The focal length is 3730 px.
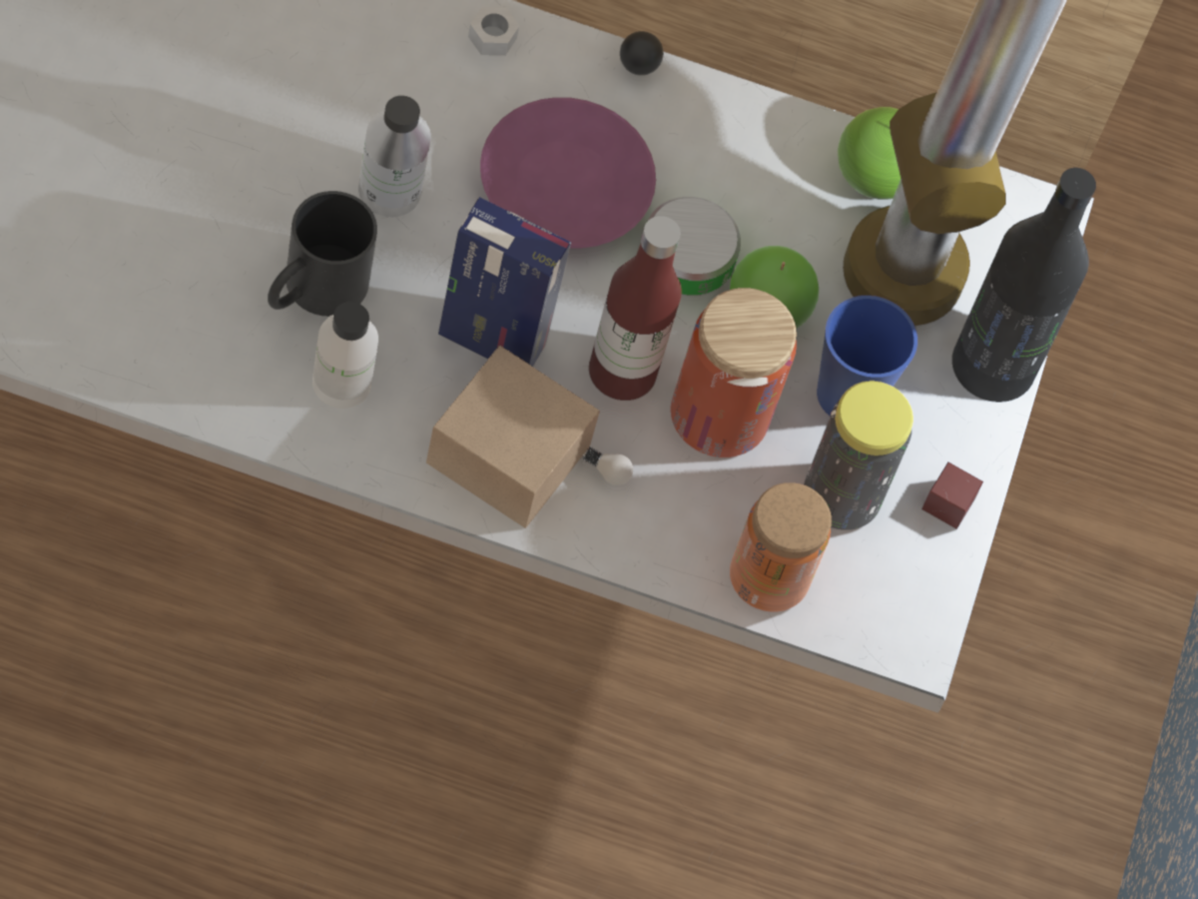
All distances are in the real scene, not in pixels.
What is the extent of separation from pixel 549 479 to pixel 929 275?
40.1cm

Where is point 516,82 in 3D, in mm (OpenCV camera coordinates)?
(-74, -329, 3347)

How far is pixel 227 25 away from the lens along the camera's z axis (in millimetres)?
3334

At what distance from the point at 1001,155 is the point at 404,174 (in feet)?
2.672

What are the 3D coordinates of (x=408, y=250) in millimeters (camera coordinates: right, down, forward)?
(-166, -173, 3250)

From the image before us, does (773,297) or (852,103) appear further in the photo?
(852,103)

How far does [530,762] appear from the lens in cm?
373.1

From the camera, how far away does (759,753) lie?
376.9 cm

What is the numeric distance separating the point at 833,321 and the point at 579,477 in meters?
0.253

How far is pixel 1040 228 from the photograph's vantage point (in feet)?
10.054

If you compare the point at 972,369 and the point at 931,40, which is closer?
the point at 972,369

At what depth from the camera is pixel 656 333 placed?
3.110 metres

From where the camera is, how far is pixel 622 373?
316.7 centimetres

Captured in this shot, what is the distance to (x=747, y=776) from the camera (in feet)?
12.321

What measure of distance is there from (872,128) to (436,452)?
0.498 meters

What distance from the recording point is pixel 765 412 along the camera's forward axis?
123.43 inches

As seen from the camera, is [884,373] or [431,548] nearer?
[884,373]

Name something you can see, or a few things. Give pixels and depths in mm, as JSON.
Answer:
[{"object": "plate", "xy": [569, 170], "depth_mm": 3306}, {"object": "bottle", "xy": [394, 158], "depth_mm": 3183}]
